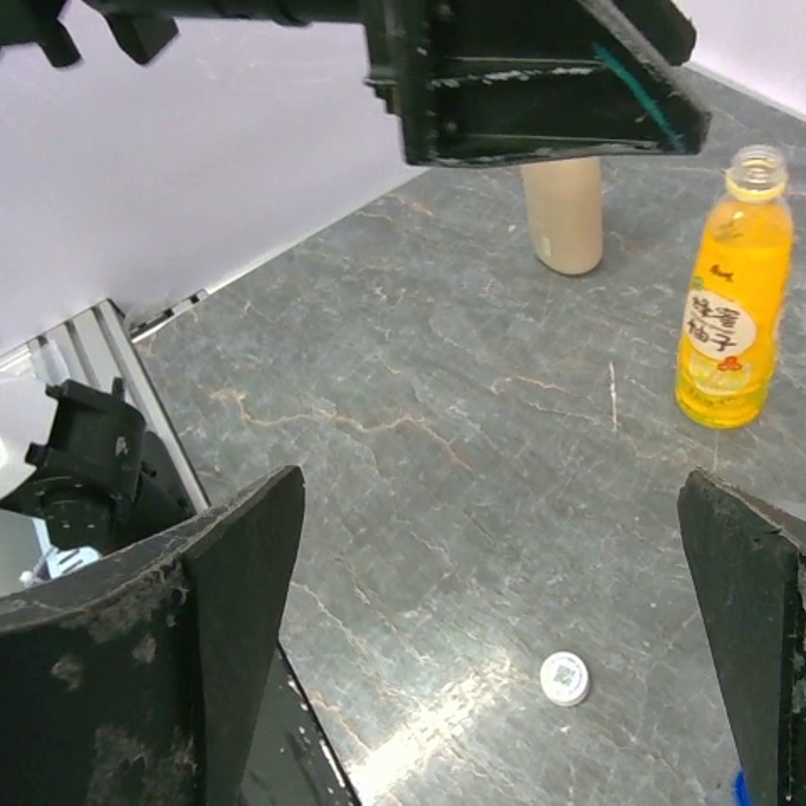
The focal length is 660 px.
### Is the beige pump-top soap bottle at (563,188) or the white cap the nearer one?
white cap

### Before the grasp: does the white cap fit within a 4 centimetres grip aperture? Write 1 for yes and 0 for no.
1

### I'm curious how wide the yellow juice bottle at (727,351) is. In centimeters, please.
5.5

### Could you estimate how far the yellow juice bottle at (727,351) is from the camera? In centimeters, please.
42.5

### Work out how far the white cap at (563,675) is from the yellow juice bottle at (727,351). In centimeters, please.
23.0

